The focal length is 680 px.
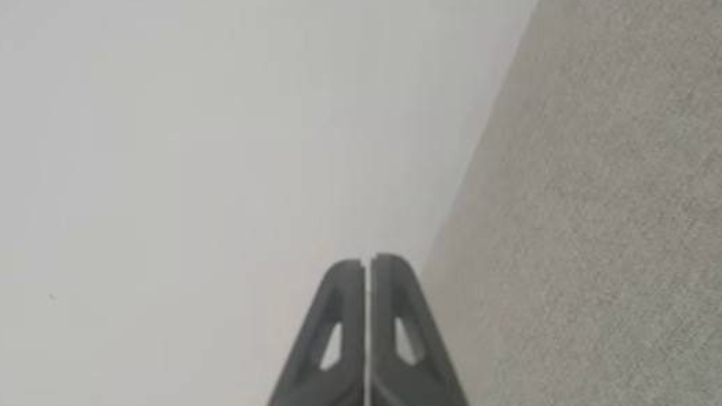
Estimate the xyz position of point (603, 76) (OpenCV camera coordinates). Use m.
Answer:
(0.099, -0.052, 0.277)

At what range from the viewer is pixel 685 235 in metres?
0.212

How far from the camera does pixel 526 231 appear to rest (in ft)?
1.073

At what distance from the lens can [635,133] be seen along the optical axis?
0.809 ft

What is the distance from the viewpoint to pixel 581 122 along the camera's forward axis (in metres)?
0.290

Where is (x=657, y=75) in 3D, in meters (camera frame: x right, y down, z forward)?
(0.105, -0.045, 0.240)

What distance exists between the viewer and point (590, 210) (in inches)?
10.64

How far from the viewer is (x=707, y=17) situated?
0.712 feet

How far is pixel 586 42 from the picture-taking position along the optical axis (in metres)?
0.301

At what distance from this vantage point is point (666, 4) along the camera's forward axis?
9.52 inches

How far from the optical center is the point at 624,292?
0.239 m
